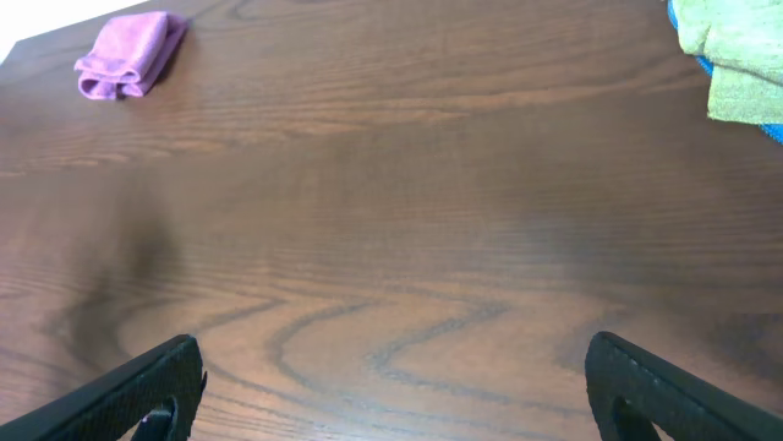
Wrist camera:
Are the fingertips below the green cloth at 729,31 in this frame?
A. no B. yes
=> B
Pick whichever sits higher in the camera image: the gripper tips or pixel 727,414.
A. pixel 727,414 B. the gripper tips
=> B
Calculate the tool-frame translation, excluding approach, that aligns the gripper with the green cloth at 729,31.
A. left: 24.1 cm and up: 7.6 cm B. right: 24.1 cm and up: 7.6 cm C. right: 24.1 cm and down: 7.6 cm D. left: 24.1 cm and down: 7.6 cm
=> B
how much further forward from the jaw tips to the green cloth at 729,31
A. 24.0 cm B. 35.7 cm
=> A
